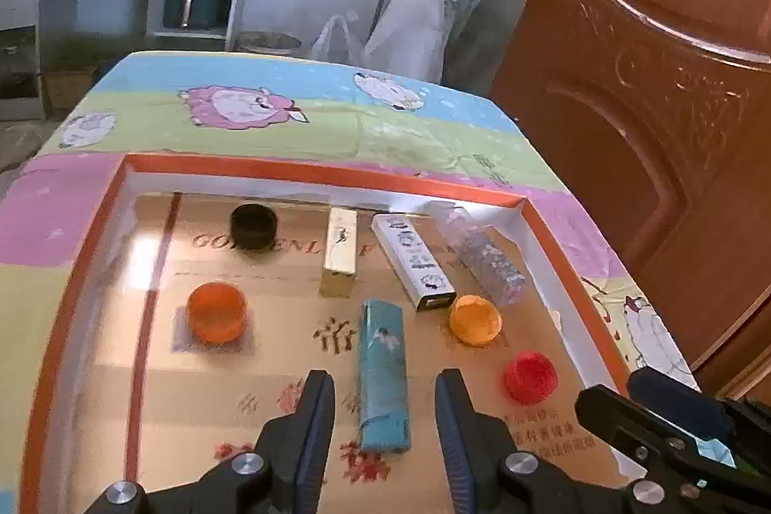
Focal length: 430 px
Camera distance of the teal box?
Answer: I'd say 19.4cm.
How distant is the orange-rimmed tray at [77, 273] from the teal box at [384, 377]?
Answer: I'd say 15.9cm.
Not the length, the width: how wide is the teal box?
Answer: It measures about 2.4cm.
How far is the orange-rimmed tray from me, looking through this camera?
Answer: The depth is 16.5cm.
